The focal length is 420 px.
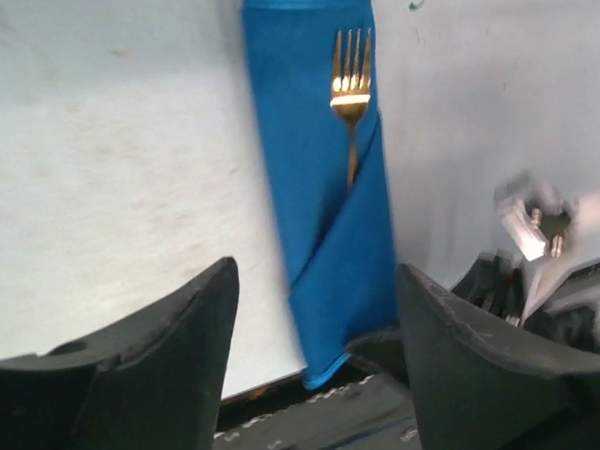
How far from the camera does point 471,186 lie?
1.082 ft

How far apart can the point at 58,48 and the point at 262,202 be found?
140 millimetres

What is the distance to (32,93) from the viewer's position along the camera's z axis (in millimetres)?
222

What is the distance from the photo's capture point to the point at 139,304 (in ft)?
0.90

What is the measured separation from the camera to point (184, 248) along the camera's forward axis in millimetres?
271

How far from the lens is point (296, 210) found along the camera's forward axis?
0.27 meters

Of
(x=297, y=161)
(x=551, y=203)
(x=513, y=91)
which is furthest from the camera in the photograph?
(x=513, y=91)

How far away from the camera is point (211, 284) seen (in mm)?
120

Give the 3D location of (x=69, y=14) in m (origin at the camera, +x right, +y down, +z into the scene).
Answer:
(-0.118, -0.108, 0.217)

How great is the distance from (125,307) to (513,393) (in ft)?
0.84

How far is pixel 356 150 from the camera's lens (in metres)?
0.27

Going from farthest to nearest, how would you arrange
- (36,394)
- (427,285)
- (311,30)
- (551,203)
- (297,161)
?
1. (297,161)
2. (311,30)
3. (551,203)
4. (427,285)
5. (36,394)

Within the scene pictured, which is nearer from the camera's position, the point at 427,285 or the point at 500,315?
the point at 427,285

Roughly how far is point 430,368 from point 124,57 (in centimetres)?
22.1

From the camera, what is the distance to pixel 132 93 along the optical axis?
23.6 cm

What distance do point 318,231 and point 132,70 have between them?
0.14 metres

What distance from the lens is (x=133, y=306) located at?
0.27 metres

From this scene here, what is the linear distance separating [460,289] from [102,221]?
0.750ft

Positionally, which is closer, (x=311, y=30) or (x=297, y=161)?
(x=311, y=30)

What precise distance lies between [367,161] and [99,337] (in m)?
0.22

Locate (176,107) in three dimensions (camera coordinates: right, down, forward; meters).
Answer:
(-0.072, -0.068, 0.245)

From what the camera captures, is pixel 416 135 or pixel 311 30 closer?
pixel 311 30

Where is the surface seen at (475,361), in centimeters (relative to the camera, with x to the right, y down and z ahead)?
(3.2, 2.5, 7.4)
